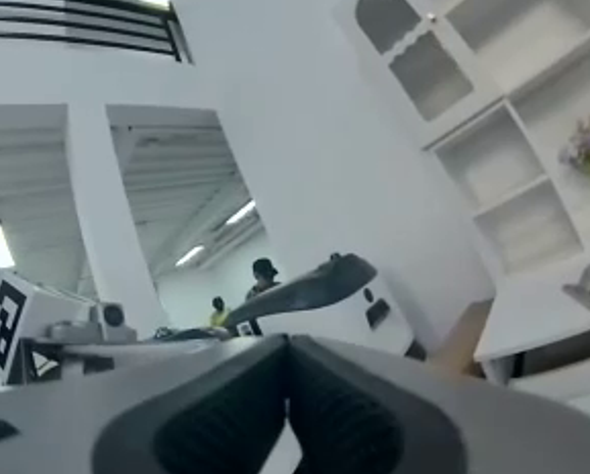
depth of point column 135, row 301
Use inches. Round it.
50 in

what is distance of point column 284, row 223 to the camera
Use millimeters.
1787 mm

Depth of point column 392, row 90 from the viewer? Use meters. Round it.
0.93 m

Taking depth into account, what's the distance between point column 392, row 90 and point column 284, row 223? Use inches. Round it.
41 in

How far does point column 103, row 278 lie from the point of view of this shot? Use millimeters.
1223 mm

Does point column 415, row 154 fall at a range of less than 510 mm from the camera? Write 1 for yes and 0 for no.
0

